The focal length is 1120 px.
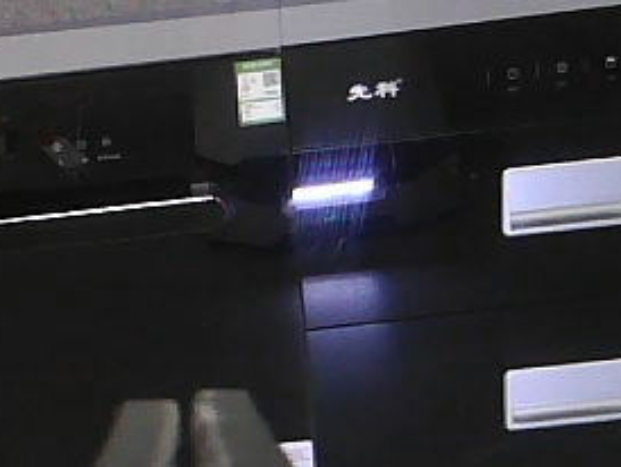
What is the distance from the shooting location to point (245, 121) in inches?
43.11

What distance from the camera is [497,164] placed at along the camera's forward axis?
1.150 metres

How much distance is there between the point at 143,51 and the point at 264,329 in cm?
32.8

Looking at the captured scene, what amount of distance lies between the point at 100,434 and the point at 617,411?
564 mm

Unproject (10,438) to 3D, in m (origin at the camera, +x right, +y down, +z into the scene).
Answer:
(-0.324, 0.223, 1.199)

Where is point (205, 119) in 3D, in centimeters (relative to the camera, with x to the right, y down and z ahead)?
(-10.2, -11.2, 108.8)

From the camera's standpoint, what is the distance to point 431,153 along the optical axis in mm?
1136

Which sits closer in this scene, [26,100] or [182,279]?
[26,100]

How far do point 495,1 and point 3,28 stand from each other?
1.510 feet

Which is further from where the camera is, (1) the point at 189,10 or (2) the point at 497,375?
(2) the point at 497,375

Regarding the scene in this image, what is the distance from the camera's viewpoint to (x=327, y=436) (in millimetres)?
1260

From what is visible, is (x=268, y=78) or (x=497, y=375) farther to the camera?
(x=497, y=375)

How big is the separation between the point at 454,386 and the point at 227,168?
1.172ft

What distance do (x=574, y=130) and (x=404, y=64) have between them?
0.185m

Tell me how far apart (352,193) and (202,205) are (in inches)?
6.07

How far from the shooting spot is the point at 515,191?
3.821ft

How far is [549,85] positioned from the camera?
3.680 feet

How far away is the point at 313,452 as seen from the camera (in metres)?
1.266

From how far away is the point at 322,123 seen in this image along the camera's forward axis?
3.631ft

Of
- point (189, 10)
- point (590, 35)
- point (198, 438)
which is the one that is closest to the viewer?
point (198, 438)

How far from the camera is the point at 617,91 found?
113.5 centimetres

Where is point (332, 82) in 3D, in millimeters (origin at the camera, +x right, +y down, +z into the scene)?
(21, -146, 1090)

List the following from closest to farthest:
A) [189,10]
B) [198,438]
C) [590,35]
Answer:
1. [198,438]
2. [189,10]
3. [590,35]
